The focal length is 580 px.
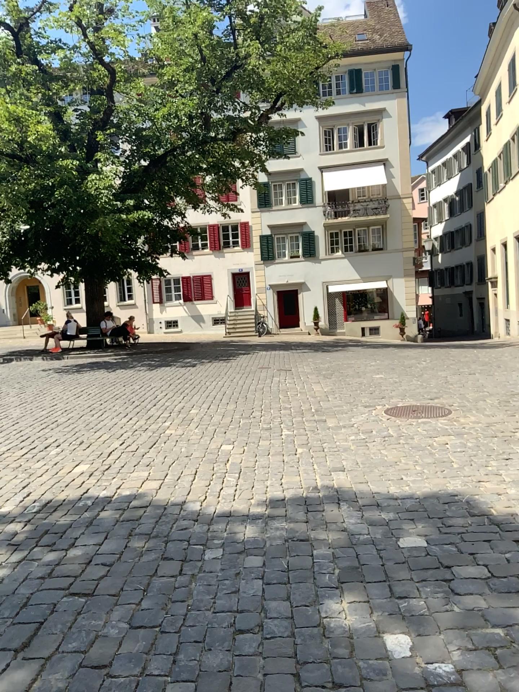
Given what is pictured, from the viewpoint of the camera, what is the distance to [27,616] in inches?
112

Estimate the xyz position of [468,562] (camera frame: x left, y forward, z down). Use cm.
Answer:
(-113, 315, 119)

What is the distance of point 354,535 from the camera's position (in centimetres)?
359

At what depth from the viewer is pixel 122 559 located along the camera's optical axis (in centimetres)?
342

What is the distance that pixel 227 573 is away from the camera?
3182 millimetres

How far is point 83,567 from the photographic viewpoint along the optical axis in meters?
3.35

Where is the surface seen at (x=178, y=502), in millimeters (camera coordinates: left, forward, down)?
(613, 4320, 1185)

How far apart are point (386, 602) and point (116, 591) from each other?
1.39 meters

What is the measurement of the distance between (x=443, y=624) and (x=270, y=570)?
3.15 feet

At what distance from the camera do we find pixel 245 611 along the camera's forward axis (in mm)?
2793

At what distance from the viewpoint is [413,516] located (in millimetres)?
3820

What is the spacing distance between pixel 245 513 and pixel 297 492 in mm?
530

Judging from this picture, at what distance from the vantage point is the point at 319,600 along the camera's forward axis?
2.87m

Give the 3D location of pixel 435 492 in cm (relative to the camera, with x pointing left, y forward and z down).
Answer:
(-127, 420, 107)

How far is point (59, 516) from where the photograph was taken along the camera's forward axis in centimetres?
420
